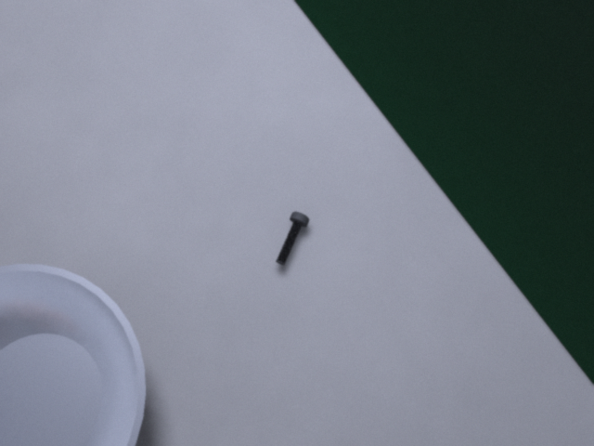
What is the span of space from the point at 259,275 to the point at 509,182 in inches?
13.89

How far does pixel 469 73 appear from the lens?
19.60 inches

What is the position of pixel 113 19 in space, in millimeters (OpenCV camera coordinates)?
(-103, -114, 314)

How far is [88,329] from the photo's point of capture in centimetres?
25.3

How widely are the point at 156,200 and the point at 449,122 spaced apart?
0.38 metres

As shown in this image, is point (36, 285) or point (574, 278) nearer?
point (36, 285)

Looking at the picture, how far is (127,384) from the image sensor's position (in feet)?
0.78

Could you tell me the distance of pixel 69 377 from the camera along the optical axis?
25.2 cm

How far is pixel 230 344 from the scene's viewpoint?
0.26 m

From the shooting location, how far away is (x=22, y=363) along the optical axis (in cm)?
25.4

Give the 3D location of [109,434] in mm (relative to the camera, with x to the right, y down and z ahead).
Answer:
(-80, 90, 238)

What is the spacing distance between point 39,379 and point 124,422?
50 mm

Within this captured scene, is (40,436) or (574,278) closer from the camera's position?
(40,436)

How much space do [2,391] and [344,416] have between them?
15.4 cm

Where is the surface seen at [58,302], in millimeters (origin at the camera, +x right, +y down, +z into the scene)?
(-107, 36, 251)

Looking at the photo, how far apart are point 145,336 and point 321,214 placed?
103 mm

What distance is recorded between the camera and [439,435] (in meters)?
0.25

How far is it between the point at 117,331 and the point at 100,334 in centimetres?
1.5

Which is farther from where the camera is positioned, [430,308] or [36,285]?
[430,308]

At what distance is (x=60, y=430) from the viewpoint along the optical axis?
9.65 inches

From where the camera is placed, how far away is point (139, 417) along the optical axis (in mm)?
220
